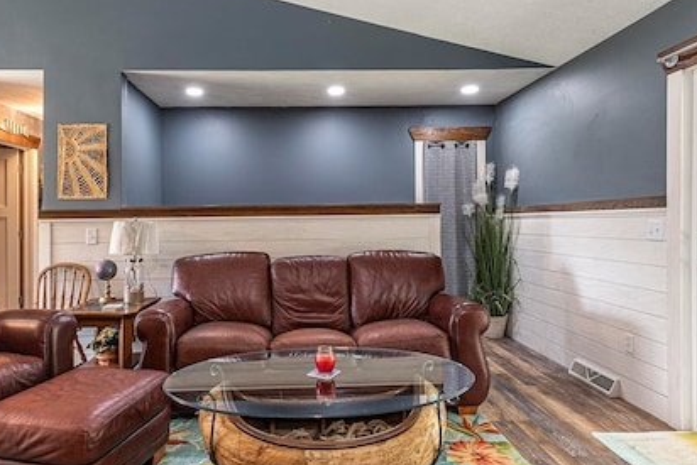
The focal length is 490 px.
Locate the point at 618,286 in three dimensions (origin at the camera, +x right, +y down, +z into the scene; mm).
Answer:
(1737, 343, 3375)

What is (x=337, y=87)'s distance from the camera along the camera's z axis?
4.28 meters

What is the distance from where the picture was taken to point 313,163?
5.06m

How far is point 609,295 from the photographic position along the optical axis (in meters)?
3.47

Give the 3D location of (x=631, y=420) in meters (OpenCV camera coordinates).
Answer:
(1.59, 1.06, 2.99)

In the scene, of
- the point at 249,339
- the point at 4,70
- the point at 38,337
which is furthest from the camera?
the point at 4,70

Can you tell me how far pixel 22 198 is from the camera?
5057 mm

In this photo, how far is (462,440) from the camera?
2630 millimetres

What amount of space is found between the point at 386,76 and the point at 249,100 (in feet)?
4.67

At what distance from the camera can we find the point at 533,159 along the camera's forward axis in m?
4.44

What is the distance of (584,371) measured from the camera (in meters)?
3.64

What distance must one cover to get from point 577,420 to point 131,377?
2.44 m

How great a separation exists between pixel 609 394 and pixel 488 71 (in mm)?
2517

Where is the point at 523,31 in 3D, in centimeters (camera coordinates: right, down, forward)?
(124, -145, 355)

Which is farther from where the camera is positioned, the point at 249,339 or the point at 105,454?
the point at 249,339

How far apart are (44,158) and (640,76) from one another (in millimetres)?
4211

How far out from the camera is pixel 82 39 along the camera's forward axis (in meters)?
3.56

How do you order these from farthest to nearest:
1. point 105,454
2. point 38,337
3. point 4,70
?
point 4,70
point 38,337
point 105,454

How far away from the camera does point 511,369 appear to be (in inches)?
152

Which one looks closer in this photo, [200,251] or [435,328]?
[435,328]

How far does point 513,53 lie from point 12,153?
5.11 meters

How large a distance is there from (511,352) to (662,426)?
149 centimetres

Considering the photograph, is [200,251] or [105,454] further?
[200,251]
